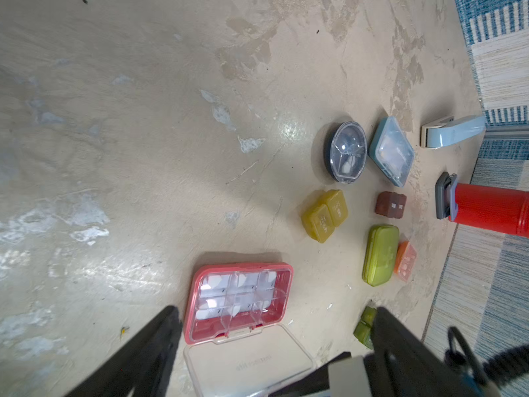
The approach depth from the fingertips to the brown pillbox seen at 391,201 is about 250 millimetres.
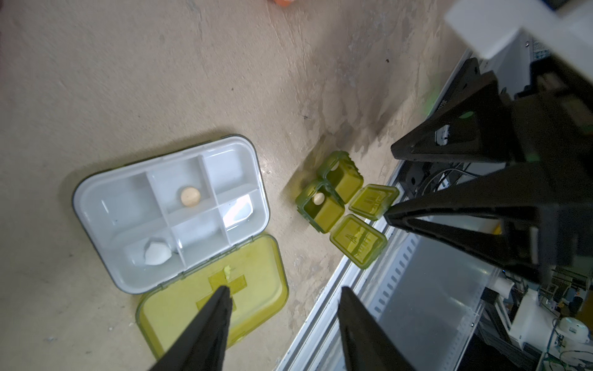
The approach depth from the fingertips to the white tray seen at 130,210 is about 32 millimetres.
